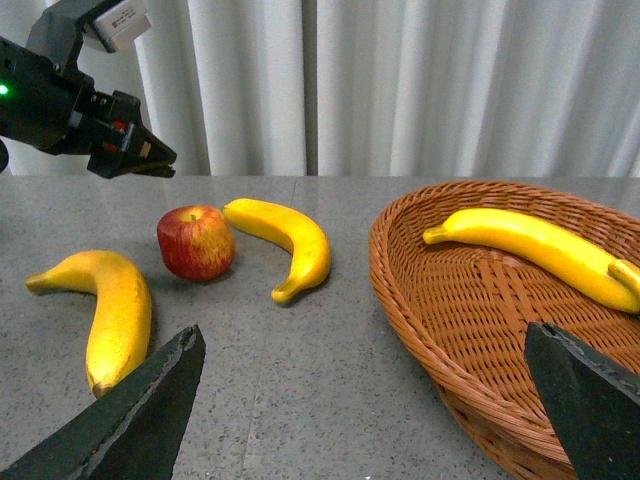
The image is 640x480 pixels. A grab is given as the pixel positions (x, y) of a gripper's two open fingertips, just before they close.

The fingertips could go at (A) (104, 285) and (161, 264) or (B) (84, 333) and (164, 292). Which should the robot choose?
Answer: B

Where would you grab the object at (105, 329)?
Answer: [[88, 322], [160, 289]]

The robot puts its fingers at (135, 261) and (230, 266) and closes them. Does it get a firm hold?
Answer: No

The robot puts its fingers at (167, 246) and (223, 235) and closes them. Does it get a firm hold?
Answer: No

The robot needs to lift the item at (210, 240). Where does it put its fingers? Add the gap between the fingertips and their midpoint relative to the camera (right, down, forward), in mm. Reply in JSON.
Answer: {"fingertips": [[153, 239], [240, 249]], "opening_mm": 90, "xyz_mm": [-119, 0, 379]}

